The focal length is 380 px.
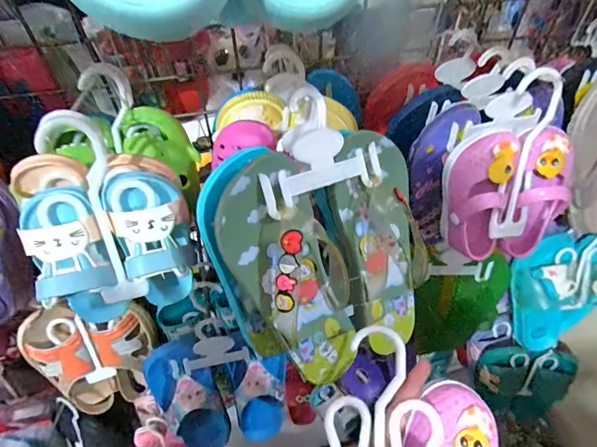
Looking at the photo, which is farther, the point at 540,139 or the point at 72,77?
the point at 72,77

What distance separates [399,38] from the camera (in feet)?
1.482

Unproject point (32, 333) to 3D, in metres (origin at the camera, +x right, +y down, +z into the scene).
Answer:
(-0.353, 0.146, 0.498)

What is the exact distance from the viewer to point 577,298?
59.3 centimetres

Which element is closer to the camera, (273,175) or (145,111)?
(273,175)

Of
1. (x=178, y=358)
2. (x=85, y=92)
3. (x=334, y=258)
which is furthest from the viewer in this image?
(x=178, y=358)

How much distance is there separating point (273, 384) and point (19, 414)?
554mm

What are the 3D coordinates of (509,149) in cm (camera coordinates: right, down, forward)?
(18.7, -6.6, 33.4)

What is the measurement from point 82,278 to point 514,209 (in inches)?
16.03

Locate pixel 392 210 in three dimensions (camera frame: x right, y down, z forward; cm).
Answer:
(8.9, -1.2, 35.4)

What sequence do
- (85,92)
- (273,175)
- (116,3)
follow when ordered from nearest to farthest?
(116,3)
(273,175)
(85,92)

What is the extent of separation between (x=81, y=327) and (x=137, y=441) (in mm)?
324

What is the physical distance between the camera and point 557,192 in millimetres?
365

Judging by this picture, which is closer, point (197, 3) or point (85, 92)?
point (197, 3)

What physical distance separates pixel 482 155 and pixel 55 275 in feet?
1.254

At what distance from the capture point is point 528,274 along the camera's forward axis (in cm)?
58.1

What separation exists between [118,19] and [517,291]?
647 millimetres

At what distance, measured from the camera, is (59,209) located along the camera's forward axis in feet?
1.017

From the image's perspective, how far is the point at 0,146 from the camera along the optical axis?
17.81 inches

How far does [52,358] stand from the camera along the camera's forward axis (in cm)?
51.0

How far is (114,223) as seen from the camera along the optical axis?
320 mm

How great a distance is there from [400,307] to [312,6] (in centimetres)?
28.0

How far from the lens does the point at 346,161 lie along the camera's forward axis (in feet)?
1.026
